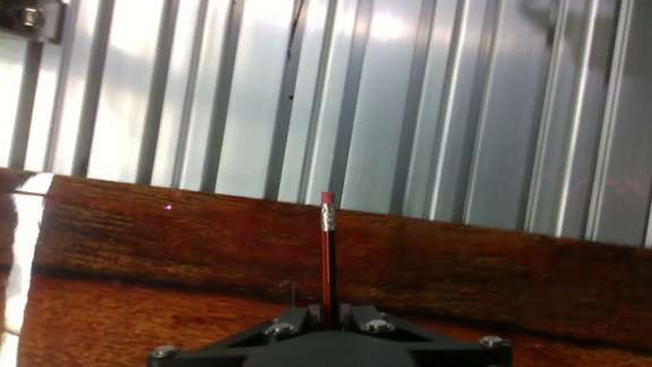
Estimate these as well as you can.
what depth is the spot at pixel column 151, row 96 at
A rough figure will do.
Somewhere near 320 mm.
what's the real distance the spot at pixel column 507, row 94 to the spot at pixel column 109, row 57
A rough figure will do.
My estimate is 249 mm.
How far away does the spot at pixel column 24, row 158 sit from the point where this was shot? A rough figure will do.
It's 321 mm away.
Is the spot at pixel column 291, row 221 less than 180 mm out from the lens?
no
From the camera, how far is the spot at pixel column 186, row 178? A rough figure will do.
I'd say 320 mm.
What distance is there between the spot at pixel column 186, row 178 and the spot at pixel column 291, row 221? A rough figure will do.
Straight line: 71 mm.
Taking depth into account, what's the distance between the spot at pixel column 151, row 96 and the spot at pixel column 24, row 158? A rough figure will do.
About 87 mm apart.
